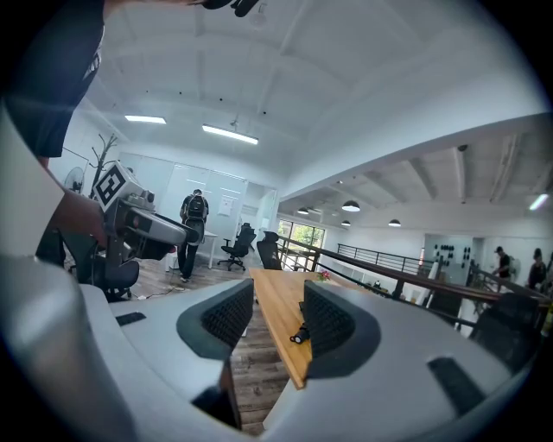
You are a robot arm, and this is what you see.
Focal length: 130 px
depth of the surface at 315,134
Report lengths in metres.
Approx. 2.73 metres.

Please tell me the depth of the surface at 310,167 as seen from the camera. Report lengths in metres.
Approx. 2.70 metres.

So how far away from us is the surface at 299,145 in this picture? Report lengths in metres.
Approx. 3.41 metres.

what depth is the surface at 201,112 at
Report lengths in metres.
Approx. 2.48 metres.

